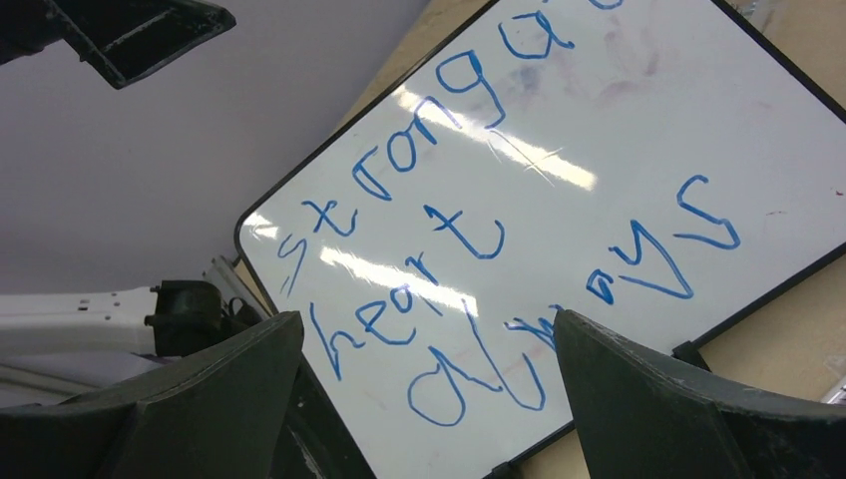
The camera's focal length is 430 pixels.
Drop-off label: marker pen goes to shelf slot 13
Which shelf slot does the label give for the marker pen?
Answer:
The label gives shelf slot 13 for the marker pen.
Compute the lateral displacement of the lettering near (469, 235) from the center of the fingertips. (in mm)
Answer:
32 mm right
Measure the sideways offset of the board near (599, 130) from the jaws. (in mm)
Answer:
125 mm right
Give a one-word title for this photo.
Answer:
Handwriting
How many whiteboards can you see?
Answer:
There is one whiteboard.
Tell me the distance between the camera and the lettering near (469, 235). (in mm)
Answer:
About 334 mm
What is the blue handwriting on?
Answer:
On the whiteboard
